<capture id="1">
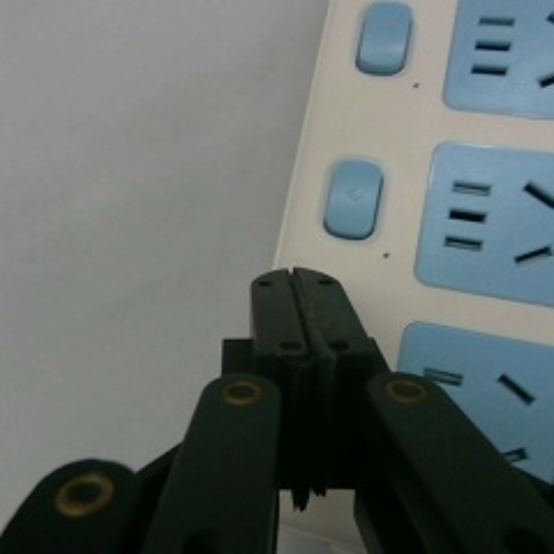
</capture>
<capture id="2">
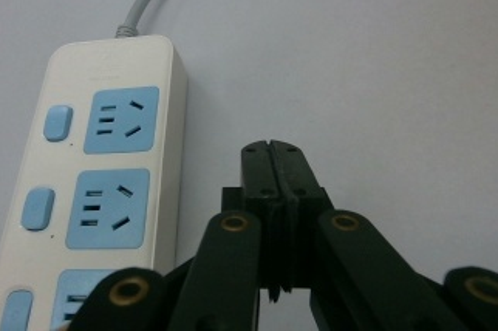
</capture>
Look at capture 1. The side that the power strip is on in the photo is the right.
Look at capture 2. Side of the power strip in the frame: left.
